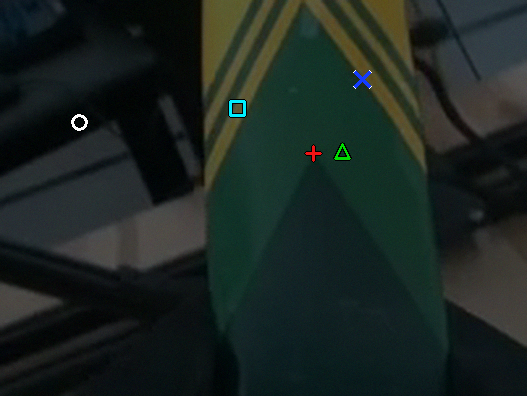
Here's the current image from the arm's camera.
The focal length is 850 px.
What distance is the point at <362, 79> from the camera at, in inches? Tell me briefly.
I'd say 4in.

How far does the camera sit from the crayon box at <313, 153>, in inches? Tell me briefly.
Roughly 4in from the viewpoint.

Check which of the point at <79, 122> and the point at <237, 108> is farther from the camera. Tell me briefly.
I'd go with the point at <79, 122>.

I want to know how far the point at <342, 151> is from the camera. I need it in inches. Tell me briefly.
Its depth is about 4in.

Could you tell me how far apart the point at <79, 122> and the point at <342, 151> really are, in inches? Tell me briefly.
Best guess: 30in.

